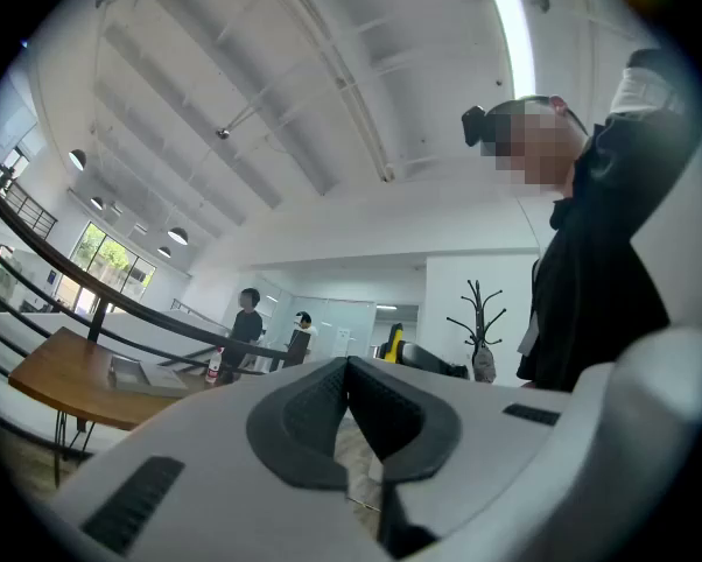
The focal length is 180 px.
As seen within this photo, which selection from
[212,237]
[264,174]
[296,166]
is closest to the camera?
[296,166]

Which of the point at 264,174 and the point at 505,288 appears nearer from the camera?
the point at 505,288

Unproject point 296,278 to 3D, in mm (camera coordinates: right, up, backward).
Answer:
(-1608, 84, -5061)

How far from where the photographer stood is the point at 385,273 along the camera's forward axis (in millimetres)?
3983

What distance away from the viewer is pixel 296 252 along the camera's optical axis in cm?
247.2

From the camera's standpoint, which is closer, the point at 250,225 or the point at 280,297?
the point at 250,225

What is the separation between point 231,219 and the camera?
13.180 feet

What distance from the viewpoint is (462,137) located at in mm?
1523

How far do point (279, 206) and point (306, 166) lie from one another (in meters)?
1.410

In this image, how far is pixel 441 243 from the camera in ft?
5.101

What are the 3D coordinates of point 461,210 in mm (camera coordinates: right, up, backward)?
(1166, 739, -1605)

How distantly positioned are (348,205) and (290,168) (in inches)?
54.98

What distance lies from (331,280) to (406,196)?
9.815ft

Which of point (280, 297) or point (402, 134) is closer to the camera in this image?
point (402, 134)

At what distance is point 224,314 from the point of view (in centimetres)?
322.7

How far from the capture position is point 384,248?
5.951 ft

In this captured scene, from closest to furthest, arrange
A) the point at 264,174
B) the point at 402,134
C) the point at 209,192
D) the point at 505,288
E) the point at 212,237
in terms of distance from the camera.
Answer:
the point at 505,288, the point at 402,134, the point at 264,174, the point at 209,192, the point at 212,237

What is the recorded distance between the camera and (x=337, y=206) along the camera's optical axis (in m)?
2.553

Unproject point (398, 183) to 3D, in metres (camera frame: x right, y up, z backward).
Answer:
(0.664, 1.358, -2.216)

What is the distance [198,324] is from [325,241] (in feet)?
7.339

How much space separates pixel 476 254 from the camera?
4.556 feet

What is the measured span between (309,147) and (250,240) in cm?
231.6

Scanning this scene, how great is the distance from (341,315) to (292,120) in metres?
3.825
